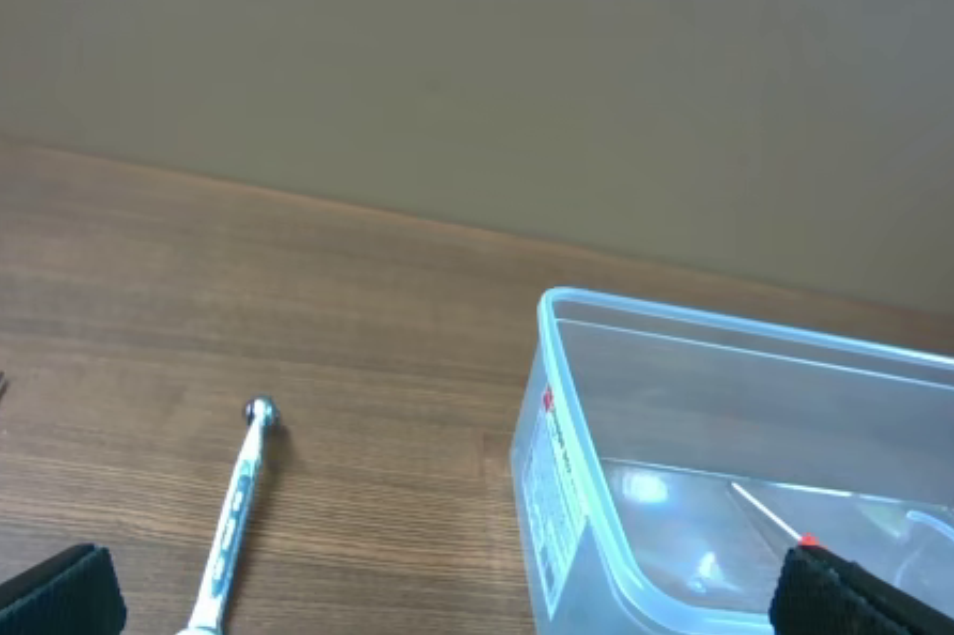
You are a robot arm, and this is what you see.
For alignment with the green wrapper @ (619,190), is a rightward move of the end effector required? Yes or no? no green wrapper visible
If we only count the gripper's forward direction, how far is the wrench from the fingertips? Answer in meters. 0.146 m
